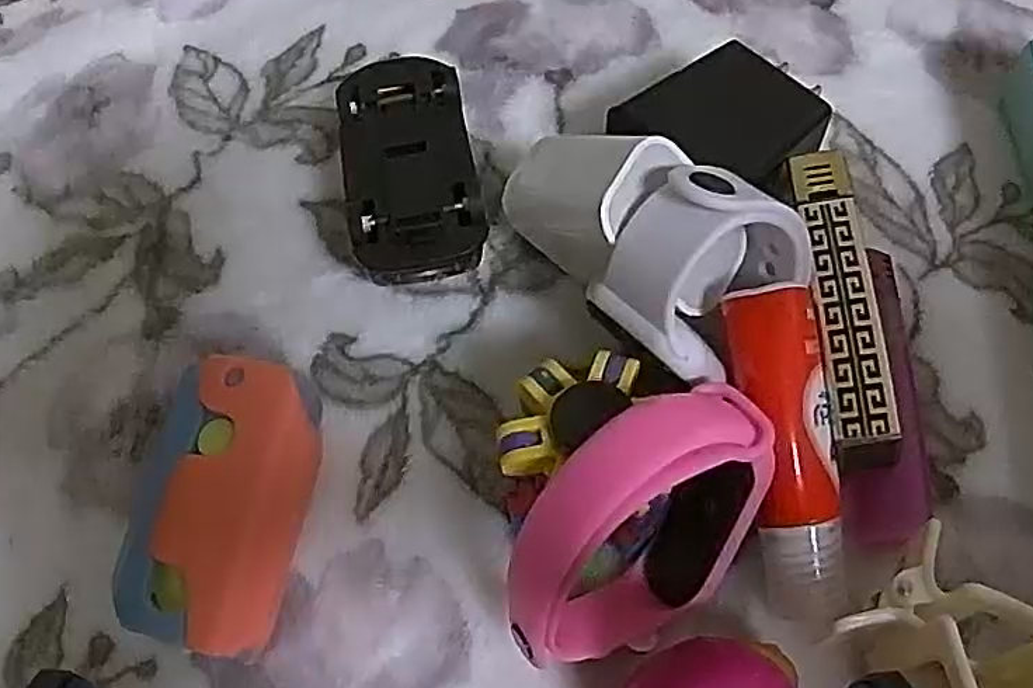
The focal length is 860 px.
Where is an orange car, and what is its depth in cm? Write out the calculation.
Location: (225, 506)
Endpoints: (183, 647), (263, 359)
Apparent size = √((263 − 183)² + (647 − 359)²) = 299 px
Real size ≈ 6.8 cm
Depth = focal length × real size / apparent size = 860 × 6.8 / 299 = 19.6 cm
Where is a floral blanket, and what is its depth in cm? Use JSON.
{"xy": [47, 98], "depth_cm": 26.7}
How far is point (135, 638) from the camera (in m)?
0.20
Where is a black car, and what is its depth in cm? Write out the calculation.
Location: (407, 190)
Endpoints: (343, 177), (476, 163)
Apparent size = √((476 − 343)² + (177 − 163)²) = 134 px
Real size ≈ 3.4 cm
Depth = focal length × real size / apparent size = 860 × 3.4 / 134 = 21.8 cm
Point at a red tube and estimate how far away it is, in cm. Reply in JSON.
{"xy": [783, 450], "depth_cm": 17.1}
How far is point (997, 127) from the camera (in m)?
0.23
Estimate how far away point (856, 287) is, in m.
0.18
